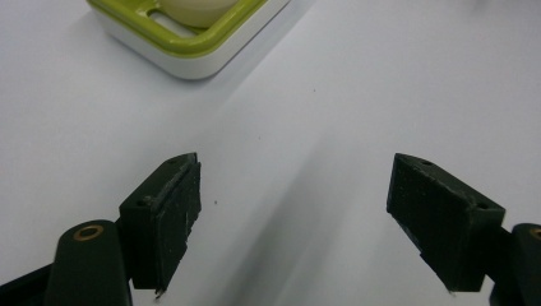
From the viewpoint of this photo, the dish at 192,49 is 6 inches away.
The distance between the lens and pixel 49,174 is 6 inches.
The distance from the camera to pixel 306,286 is 5 inches.
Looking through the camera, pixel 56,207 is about 6 inches away.
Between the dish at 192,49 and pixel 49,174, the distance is 4 inches.
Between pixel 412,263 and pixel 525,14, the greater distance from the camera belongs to pixel 525,14.
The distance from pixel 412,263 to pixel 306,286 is 2 inches.
